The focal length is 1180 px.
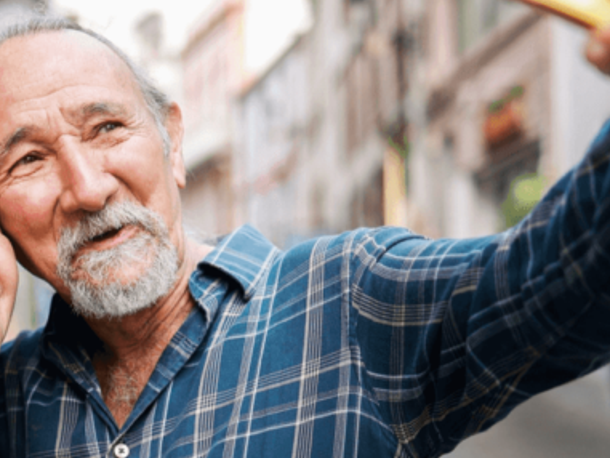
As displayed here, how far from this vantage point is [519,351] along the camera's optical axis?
5.04 ft

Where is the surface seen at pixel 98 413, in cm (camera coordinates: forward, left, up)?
(183, 33, -29)

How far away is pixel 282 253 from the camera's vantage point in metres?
1.90

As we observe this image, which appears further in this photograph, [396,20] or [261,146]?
[261,146]

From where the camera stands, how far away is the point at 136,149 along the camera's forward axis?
2066 mm

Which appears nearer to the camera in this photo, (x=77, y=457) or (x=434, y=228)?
(x=77, y=457)

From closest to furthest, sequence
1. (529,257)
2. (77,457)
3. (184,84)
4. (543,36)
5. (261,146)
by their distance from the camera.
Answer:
(529,257), (77,457), (543,36), (261,146), (184,84)

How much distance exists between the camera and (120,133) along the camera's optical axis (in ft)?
6.79

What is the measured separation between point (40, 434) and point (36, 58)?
66 centimetres

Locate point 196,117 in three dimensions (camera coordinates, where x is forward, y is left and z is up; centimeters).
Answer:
(5564, 514, 519)

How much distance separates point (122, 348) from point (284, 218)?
39.4 m

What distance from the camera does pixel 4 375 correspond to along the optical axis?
202 centimetres

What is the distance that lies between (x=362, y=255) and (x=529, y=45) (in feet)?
45.6

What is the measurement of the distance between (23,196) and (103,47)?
1.05ft

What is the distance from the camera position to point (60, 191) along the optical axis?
6.59ft

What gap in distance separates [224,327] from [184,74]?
59997mm

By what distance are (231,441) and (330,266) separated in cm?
30

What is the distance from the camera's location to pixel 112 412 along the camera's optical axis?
1.89 m

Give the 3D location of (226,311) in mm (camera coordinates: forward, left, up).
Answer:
(1843, 124, -130)

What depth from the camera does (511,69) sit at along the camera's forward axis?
15.9 meters

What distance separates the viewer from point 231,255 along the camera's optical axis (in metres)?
1.89

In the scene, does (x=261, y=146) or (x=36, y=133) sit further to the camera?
(x=261, y=146)

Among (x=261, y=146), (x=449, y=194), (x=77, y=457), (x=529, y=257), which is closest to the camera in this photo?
(x=529, y=257)
